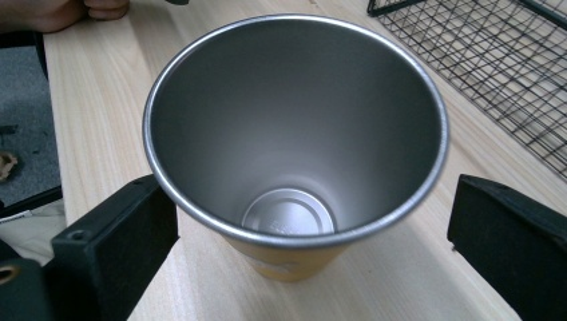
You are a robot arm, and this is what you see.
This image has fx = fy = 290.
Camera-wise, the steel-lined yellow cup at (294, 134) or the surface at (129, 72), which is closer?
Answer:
the steel-lined yellow cup at (294, 134)
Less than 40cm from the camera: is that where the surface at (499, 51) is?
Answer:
yes
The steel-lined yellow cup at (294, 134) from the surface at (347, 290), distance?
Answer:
9.2cm
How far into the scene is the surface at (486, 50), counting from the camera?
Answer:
27.2cm
